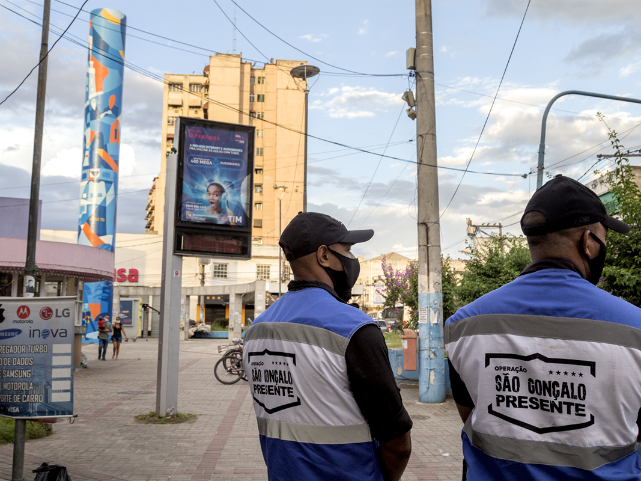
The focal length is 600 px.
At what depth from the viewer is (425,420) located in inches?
396

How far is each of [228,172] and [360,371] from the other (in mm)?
8922

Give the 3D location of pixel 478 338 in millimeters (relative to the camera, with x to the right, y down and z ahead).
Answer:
(558, 347, 2116)

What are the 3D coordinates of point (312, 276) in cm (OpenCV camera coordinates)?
(-3, 16, 269)

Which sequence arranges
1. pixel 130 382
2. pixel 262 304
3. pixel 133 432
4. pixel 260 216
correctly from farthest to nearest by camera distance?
1. pixel 260 216
2. pixel 262 304
3. pixel 130 382
4. pixel 133 432

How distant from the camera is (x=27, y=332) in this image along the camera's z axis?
5958mm

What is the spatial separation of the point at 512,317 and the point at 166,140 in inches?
3059

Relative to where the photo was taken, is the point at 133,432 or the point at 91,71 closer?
the point at 133,432

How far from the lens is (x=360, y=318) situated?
236 centimetres

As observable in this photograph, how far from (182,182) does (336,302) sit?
8332 millimetres

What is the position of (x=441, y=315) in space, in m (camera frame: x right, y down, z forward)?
(2.42, 1.49, 11.98)

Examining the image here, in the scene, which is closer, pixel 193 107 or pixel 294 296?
pixel 294 296

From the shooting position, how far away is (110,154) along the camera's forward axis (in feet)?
112

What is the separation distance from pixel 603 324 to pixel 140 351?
30.2 m

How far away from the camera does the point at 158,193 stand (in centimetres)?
7396

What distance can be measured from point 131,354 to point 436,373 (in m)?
19.2

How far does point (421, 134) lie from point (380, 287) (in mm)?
61629

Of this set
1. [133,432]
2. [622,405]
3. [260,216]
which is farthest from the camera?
[260,216]

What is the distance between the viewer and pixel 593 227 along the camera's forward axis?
2.10m

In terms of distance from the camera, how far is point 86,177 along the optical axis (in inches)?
1329

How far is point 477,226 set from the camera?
2176 inches

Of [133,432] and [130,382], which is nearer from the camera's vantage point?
[133,432]

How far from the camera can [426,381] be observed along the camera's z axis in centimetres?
1183
